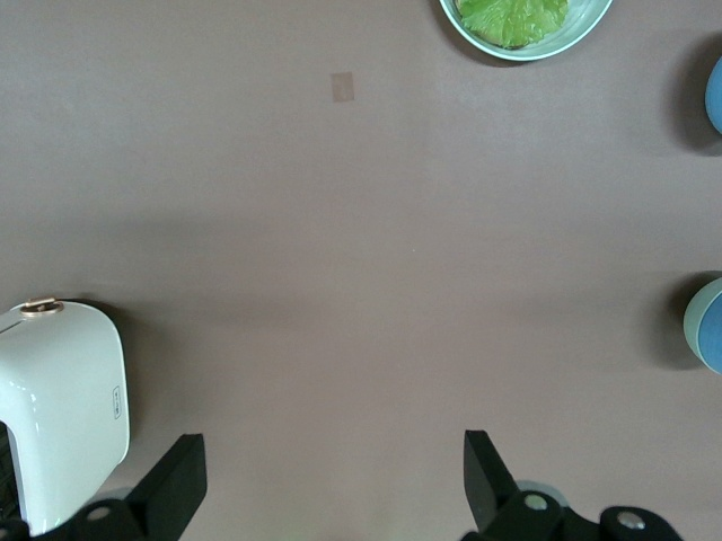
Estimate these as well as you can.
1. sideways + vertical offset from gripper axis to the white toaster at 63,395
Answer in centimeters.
Move 28.4cm to the left and 7.7cm down.
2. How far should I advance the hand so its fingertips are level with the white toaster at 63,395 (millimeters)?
Around 253mm to go.
